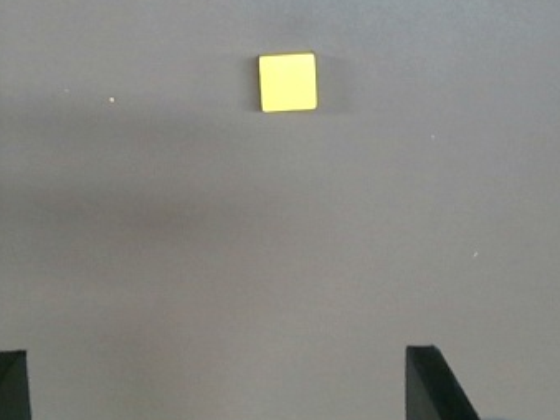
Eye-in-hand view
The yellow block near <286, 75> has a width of 2.0in.
